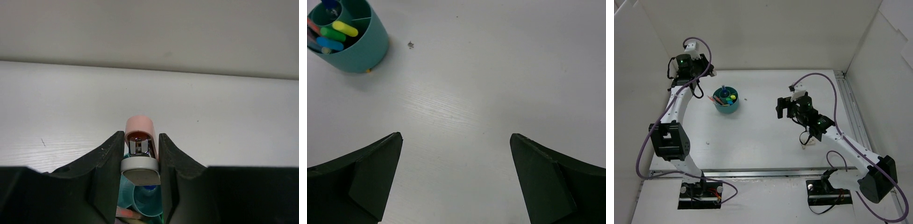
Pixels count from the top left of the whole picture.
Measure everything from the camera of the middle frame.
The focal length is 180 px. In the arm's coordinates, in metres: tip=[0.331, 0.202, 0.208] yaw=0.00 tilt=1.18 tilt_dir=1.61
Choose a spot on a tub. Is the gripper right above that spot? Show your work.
Tub: at (363, 51)
Where the gripper would land: (468, 157)
Gap right in the picture ~ -0.198 m
Gap up in the picture ~ 0.198 m
Picture right, in the arm's axes = (cos(yaw), sin(yaw)) = (cos(0.00), sin(0.00)) = (1.000, 0.000)
Picture up, in the arm's axes = (-sin(yaw), cos(yaw)) = (0.000, 1.000)
Move = gap right * picture right + gap up * picture up = -0.198 * (1.000, 0.000) + 0.198 * (0.000, 1.000) = (-0.198, 0.198) m
Goal = tip + move = (0.331, 0.202) + (-0.198, 0.198) = (0.133, 0.400) m
Length of the move = sqrt((-0.198)**2 + 0.198**2) = 0.280 m
Lined up (within 0.02 m)? 0.280 >= 0.02, so no
